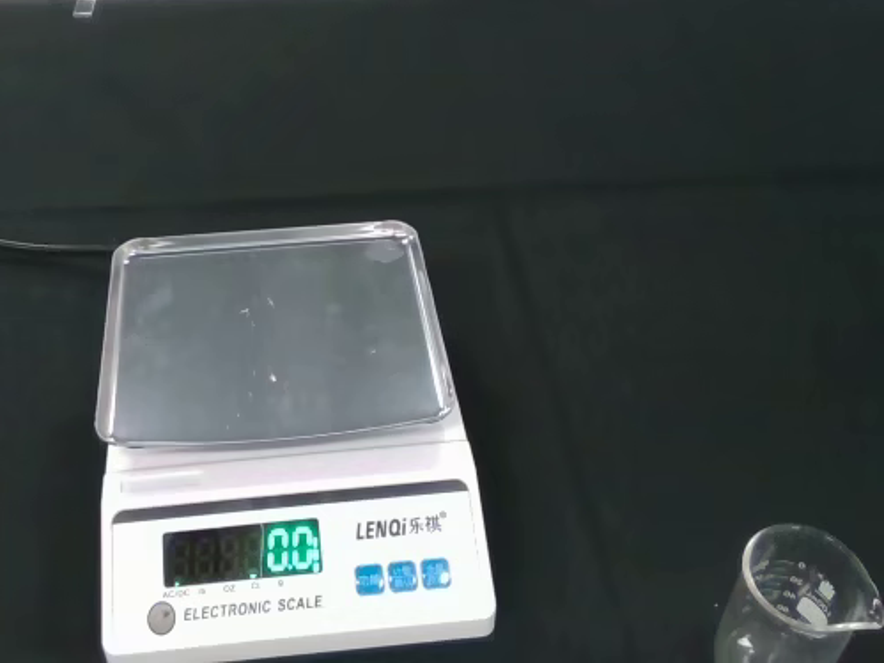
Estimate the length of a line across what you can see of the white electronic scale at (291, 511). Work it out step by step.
True size ≈ 18.3 cm
Opposite edges: (108, 455), (463, 430)
Size in pixels = √((463 − 108)² + (455 − 430)²) = 356 px
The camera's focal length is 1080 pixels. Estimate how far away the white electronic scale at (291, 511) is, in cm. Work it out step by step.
Distance from the camera = focal length × true size ÷ size in pixels = 1080 × 18.3 ÷ 356 = 55.5 cm
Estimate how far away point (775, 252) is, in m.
0.746
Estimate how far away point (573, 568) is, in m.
0.561
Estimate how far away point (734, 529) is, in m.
0.578
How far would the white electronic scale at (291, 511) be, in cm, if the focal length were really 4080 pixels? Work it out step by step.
Distance from the camera = focal length × true size ÷ size in pixels = 4080 × 18.3 ÷ 356 = 209.7 cm
